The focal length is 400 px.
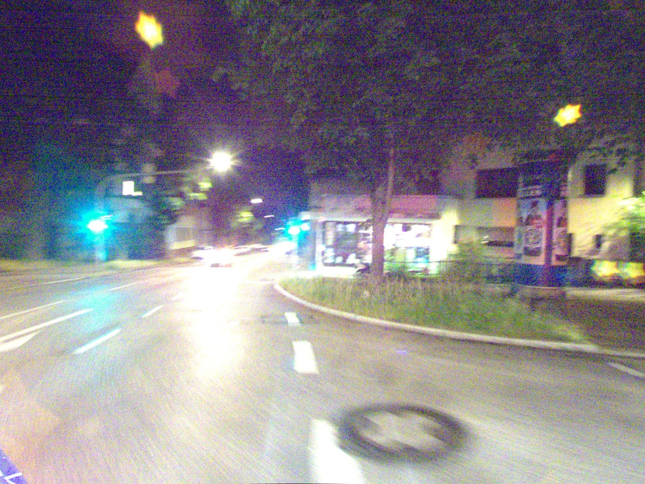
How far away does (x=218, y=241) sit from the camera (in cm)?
7168

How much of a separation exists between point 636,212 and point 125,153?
89.9 ft

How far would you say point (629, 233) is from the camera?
15.6 meters

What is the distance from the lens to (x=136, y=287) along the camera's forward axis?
15027 millimetres

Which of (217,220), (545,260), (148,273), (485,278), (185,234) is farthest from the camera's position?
(217,220)

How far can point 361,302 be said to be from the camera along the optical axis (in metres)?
9.26

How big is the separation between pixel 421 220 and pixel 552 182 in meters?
7.40

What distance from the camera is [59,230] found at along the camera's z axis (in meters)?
29.3

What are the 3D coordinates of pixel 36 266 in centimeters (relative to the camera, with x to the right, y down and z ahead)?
(-1568, 131, 2115)

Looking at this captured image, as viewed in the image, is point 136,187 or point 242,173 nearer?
point 136,187

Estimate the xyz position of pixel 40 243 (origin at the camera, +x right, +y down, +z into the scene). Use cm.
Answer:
(-1743, 9, 2390)

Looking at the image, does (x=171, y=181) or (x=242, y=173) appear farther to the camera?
(x=242, y=173)

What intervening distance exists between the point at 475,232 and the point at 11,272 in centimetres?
2195

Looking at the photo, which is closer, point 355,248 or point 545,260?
point 545,260

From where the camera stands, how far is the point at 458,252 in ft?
64.0

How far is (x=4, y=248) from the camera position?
84.4 feet

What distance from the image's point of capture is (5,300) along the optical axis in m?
10.7

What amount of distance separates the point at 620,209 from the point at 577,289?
12.4ft

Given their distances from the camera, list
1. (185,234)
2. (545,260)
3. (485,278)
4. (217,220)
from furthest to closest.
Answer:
(217,220) → (185,234) → (485,278) → (545,260)

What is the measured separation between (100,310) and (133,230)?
26189mm

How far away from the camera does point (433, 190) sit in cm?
3195

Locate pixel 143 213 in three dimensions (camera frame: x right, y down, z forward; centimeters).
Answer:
(-1585, -247, 3475)

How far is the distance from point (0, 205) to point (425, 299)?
1314 inches
